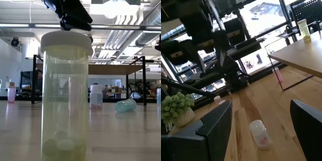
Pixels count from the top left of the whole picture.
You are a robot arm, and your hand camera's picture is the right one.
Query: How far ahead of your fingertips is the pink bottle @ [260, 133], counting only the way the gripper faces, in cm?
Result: Approx. 15.7 centimeters
